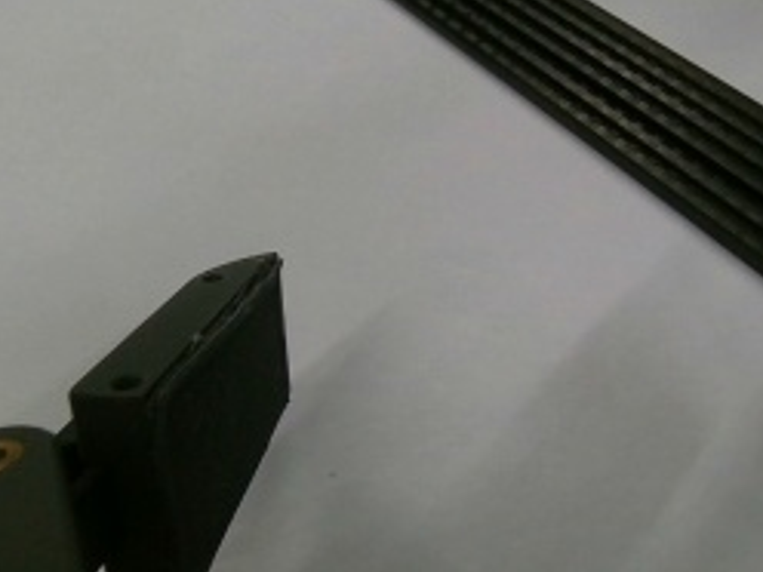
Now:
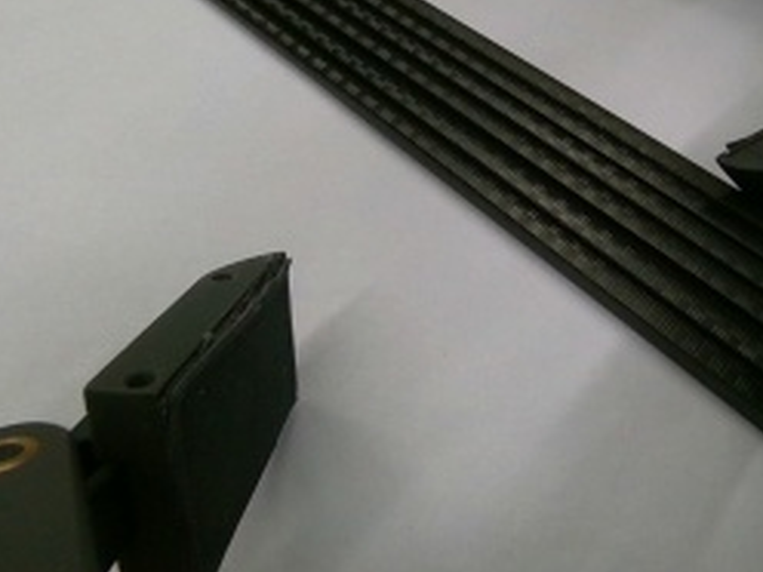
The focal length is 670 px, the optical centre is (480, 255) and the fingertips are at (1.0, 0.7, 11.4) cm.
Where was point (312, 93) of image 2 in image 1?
[452, 65]
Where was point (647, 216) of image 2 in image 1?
out of view
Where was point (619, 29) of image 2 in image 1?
[747, 20]
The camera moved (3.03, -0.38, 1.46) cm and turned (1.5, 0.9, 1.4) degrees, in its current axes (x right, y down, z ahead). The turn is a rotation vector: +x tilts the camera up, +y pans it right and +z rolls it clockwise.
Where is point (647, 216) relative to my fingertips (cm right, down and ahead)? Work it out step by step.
Match in image 1: out of view, so can't triangulate
Estimated depth ~ 12.2 cm
Right of the camera = (x - centre x) * depth / focal length = (647 - 480) * 12.2 / 670 = 3.0 cm
Down from the camera = (y - centre y) * depth / focal length = (216 - 255) * 12.2 / 670 = -0.7 cm
Offset = (right, down, depth) - fingertips = (3.0, -0.7, 12.2) - (1.0, 0.7, 11.4) = (2.0, -1.4, 0.8) cm
Between the fingers? maybe
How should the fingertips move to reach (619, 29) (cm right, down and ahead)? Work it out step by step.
Match in image 1: (747, 20)
Lens distortion: small
Without the rotation = (747, 20) rotated by (-1.5, -0.9, -1.4) degrees = (727, 35)
Shift in x = 727 - 619 = 108 px
Pixels from centre = 727 - 480 = 247 px
Depth = (focal length * move right - pixels from centre * move ahead) / shift = (670 * 3.03 - 247 * 1.46) / 108 = (2030.1 - 360.62) / 108 = 1669.48 / 108 = 15.5 cm
Right of the camera = (x - centre x) * depth / focal length = (619 - 480) * 15.5 / 670 = 3.2 cm
Down from the camera = (y - centre y) * depth / focal length = (29 - 255) * 15.5 / 670 = -5.2 cm
Offset = (right, down, depth) - fingertips = (3.2, -5.2, 15.5) - (1.0, 0.7, 11.4) = (2.2, -5.9, 4.1) cm
Between the fingers? no
